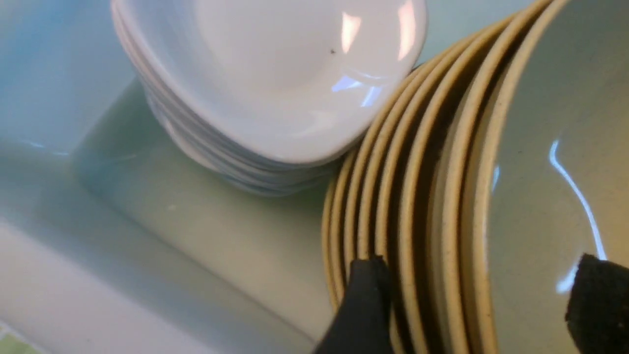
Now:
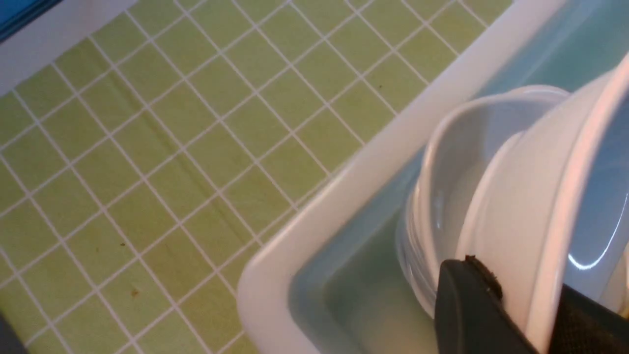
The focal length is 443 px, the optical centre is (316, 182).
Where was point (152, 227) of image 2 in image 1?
out of view
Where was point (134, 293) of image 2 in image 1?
out of view
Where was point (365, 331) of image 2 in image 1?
[136, 209]
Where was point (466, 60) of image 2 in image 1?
out of view
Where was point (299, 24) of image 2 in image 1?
out of view
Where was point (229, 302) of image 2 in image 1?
out of view
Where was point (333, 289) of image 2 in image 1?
[86, 166]
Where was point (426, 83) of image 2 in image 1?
out of view
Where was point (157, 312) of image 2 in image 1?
out of view
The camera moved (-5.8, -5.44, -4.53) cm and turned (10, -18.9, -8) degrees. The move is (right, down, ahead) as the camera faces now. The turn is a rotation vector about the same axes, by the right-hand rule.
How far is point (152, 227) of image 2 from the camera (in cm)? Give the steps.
Match in image 1: out of view, so can't triangulate
Depth ≈ 35.4 cm
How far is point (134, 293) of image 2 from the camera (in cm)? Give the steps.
Match in image 1: out of view, so can't triangulate
Depth ≈ 34.0 cm
